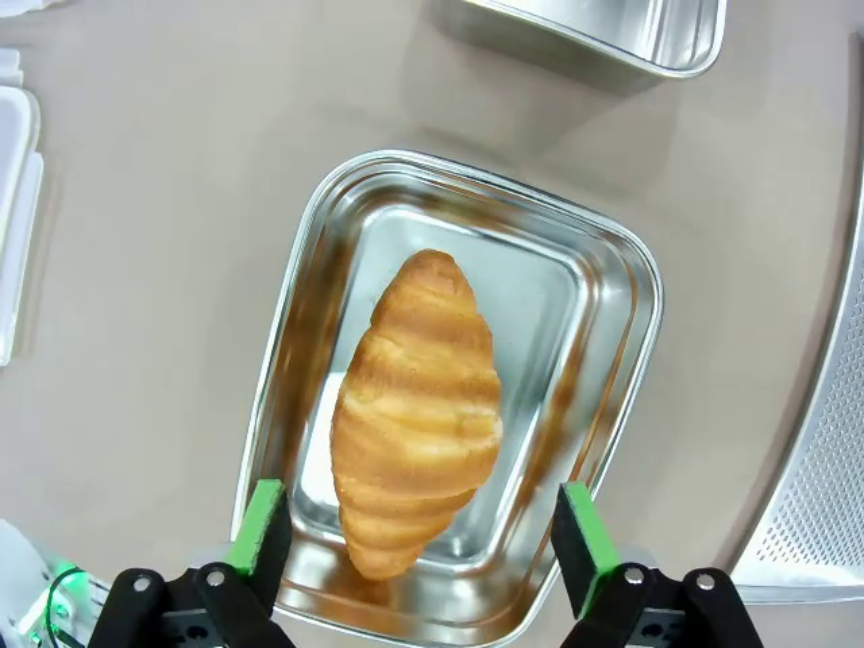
Input: Which thirds line would the tray at pixel column 564, row 282 have to cross the centre of the frame to reach: right or left?
Output: left
Input: Dragging the tray at pixel column 564, row 282 to the right in the image: away from the centre or toward the centre?
Output: away from the centre
